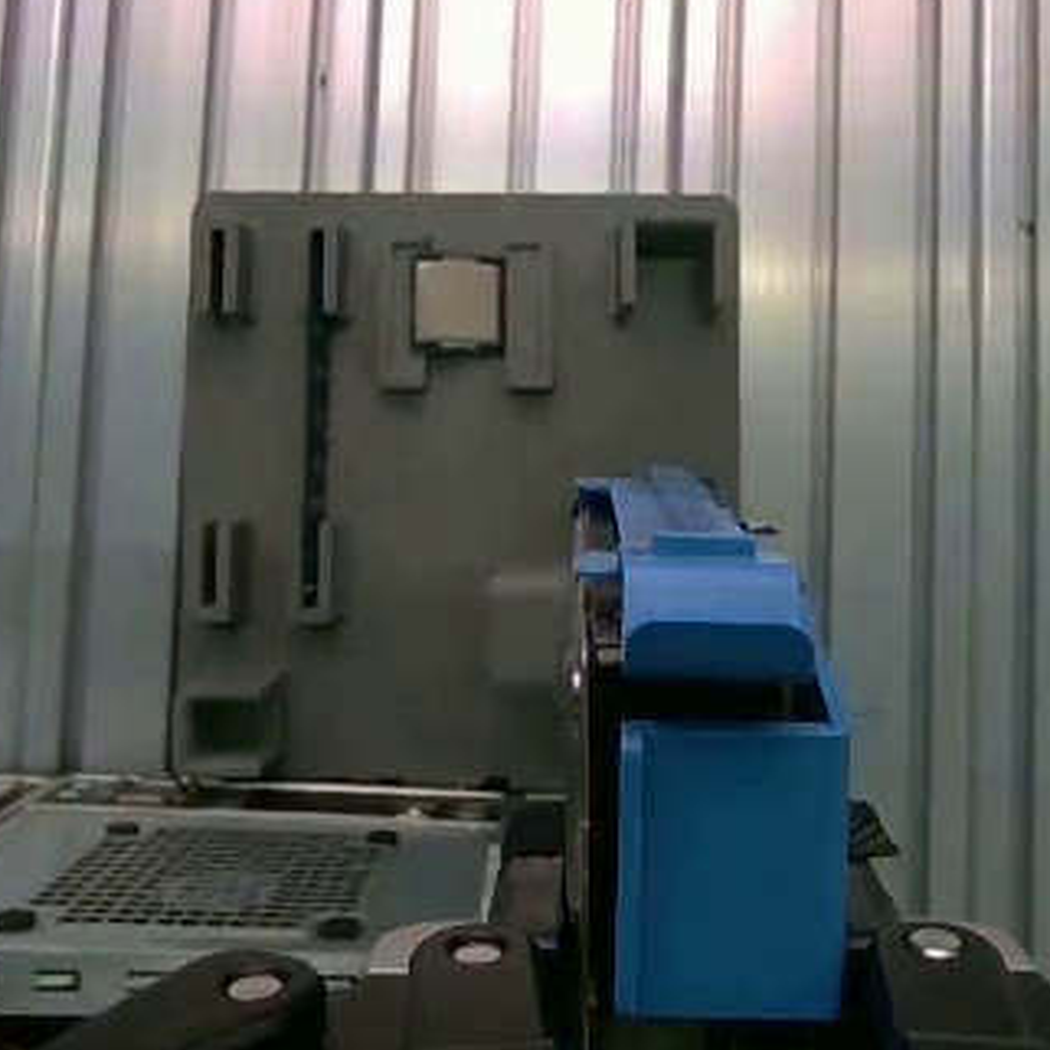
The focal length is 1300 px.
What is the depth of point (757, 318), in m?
0.504
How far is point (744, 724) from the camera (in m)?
0.115
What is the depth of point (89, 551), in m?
0.488
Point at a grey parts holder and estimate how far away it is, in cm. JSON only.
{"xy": [420, 364], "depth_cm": 48.1}
